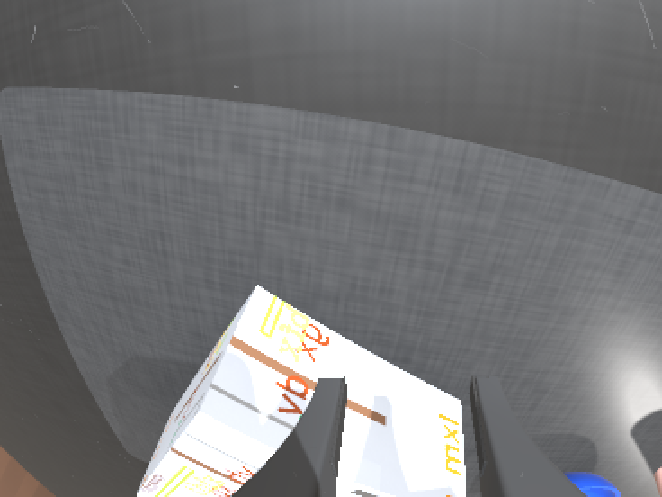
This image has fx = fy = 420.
Q: What's the distance to the box at (267,400) from the camera position?
Options: 0.221 m | 0.141 m
A: 0.141 m
Q: What's the depth to the spot at pixel (119,382)?
Options: 0.256 m | 0.413 m | 1.073 m | 0.666 m
A: 0.256 m
Q: Is the spot at pixel (69,400) more remote from the camera than the spot at pixel (569,245)?
Options: Yes | No
A: Yes
Q: Tell me if the spot at pixel (454,89) is nearer to the camera than 0.07 m.
Options: Yes | No
A: No
Q: The spot at pixel (625,265) — depth?
Options: 0.139 m | 0.099 m
A: 0.139 m
